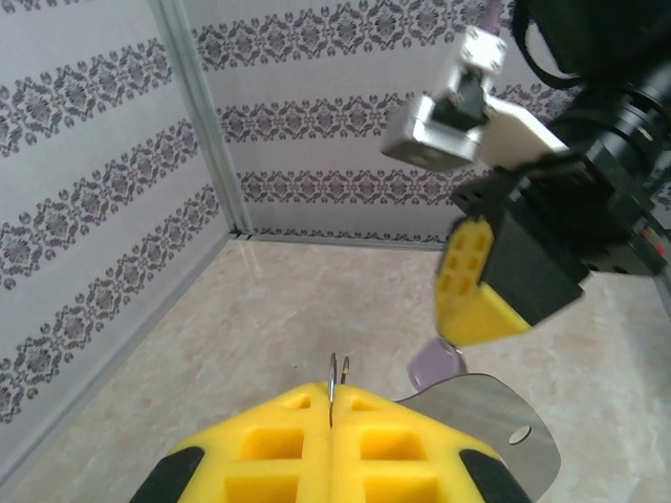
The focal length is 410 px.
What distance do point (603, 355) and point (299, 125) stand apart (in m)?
0.577

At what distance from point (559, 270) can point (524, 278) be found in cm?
1.9

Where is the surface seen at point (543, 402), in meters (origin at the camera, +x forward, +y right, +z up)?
(0.444, 0.234, -0.161)

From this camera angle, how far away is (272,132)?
0.768 meters

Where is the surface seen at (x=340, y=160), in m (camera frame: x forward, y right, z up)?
(0.756, 0.021, 0.172)

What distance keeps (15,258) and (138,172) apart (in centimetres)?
23.0

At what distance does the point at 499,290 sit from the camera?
193mm

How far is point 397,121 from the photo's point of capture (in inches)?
8.37

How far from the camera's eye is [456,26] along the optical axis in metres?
0.572

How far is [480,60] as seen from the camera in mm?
182

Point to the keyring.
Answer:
(332,381)

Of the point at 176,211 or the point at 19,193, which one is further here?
the point at 176,211

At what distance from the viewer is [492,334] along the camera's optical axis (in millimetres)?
202

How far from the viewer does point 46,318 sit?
0.537 meters

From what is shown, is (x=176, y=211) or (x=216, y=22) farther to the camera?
(x=176, y=211)

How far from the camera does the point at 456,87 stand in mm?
187

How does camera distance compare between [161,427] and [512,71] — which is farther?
[512,71]

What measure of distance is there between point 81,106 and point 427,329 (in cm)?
56.7
